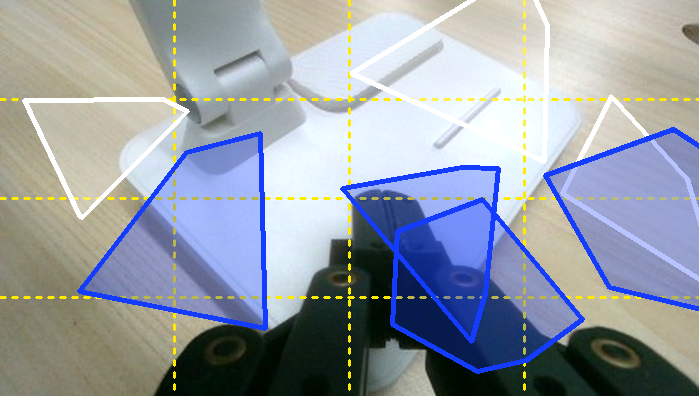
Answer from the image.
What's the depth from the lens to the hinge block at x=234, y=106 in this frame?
11.7 cm
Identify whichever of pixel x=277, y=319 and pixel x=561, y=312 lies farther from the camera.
Pixel x=561, y=312
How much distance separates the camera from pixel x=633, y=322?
12.0 cm
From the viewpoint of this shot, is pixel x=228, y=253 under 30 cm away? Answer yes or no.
Yes
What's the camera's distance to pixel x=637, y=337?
11.7 cm
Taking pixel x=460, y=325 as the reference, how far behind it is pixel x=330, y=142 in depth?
8.3 cm
